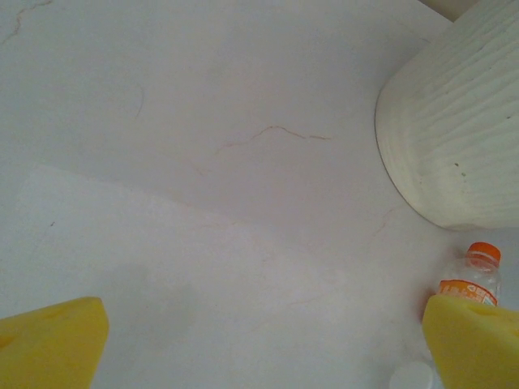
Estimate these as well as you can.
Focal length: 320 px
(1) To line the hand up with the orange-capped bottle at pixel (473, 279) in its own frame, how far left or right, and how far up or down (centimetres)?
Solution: It's 20.5 centimetres to the right and 13.6 centimetres down.
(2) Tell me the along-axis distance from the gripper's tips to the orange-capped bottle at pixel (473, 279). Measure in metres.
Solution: Approximately 0.174 metres.
